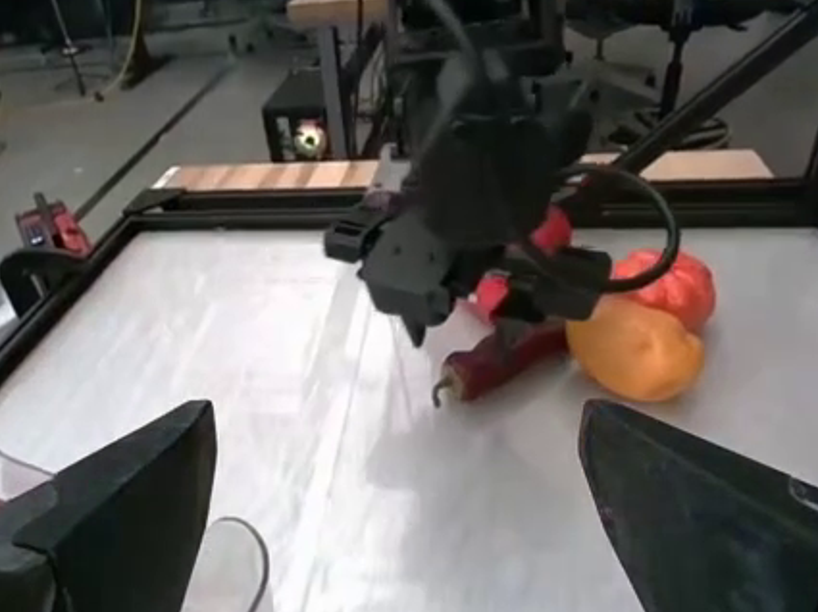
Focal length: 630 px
Query: For alignment with the dark red pepper at (478, 368), would you move the gripper left or right? Reply in plain English.
Result: Going by the photo, right.
Query: Please say if the red-orange pumpkin at (678, 295) is on the left or right of the tool. Reply in plain English.
Result: Right for the red-orange pumpkin at (678, 295).
Query: How far forward until the jaws are level with the red-orange pumpkin at (678, 295)? Measure in inches. Reply in plain English.
Result: 13.6 inches ahead.
Query: Would moving the gripper 26 inches in its pointing direction leave it still before the dark red pepper at (478, 368)?
Result: no
